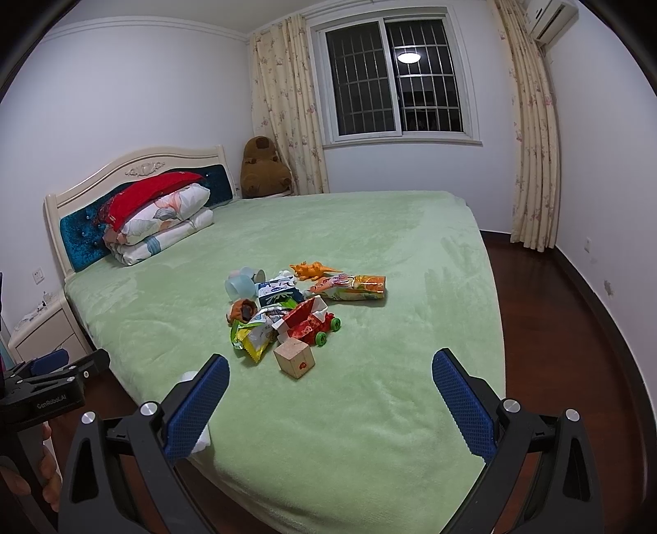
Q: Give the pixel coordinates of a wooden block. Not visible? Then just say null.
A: 295,360
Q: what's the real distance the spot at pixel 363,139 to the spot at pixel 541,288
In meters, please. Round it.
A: 2.02 m.
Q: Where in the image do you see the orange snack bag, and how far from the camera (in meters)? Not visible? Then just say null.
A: 352,287, 0.44 m
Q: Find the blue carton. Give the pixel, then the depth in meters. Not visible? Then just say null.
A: 277,291, 0.44 m
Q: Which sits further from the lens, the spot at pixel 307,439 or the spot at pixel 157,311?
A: The spot at pixel 157,311.
